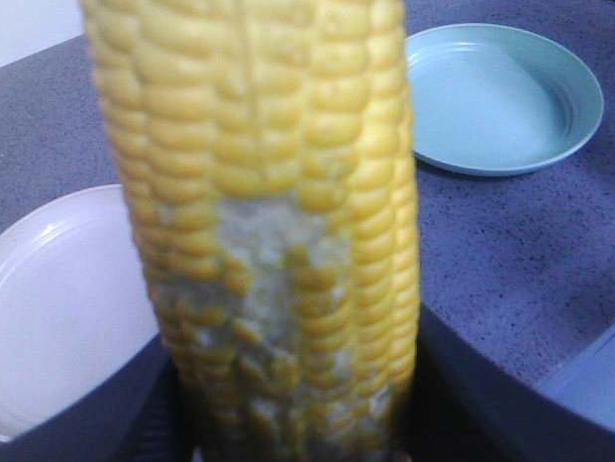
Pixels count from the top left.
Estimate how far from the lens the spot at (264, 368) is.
8.0 centimeters

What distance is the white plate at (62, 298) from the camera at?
36.7 centimeters

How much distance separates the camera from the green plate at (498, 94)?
45.2 centimeters

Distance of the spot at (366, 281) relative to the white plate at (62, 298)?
35.1 centimeters

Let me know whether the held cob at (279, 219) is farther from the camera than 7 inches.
No

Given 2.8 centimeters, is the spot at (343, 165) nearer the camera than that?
No

